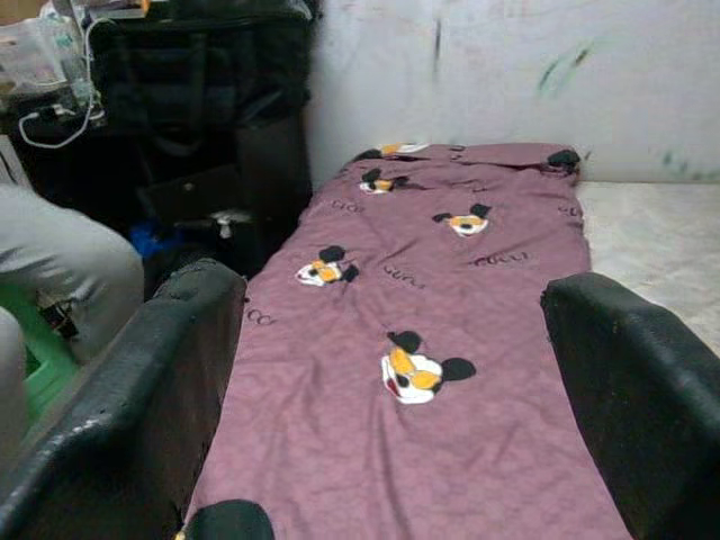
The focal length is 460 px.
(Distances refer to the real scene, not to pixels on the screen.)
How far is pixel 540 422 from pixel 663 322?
0.528m

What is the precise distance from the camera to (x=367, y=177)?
1220 millimetres

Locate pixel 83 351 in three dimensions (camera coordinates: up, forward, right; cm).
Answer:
(-17.6, 94.8, -56.5)

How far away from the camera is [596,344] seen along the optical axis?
8.1 cm

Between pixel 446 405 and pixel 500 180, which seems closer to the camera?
pixel 446 405

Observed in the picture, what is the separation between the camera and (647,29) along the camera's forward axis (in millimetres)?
1053

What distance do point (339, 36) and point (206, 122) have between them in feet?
1.511

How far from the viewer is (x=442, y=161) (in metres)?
1.215

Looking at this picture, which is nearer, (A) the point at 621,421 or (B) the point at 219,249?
(A) the point at 621,421

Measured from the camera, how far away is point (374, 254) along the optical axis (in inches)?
36.08

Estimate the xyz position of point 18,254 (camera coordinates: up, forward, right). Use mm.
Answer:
(19, 800, -589)

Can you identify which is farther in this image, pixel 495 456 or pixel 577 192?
pixel 577 192

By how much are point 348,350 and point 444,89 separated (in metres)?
0.842

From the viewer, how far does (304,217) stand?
1.137 meters

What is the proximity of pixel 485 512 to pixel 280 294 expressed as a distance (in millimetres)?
509

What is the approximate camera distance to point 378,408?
1.911 feet

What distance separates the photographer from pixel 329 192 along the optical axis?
1.196 m

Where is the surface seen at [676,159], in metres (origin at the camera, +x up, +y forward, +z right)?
(0.268, 1.158, 0.797)

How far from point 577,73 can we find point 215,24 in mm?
851

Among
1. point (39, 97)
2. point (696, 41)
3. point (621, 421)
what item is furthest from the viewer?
point (39, 97)

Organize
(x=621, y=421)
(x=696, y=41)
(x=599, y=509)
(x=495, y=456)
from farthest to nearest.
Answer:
(x=696, y=41)
(x=495, y=456)
(x=599, y=509)
(x=621, y=421)

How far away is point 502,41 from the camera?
1.143m

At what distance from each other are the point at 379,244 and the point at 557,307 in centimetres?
85.3
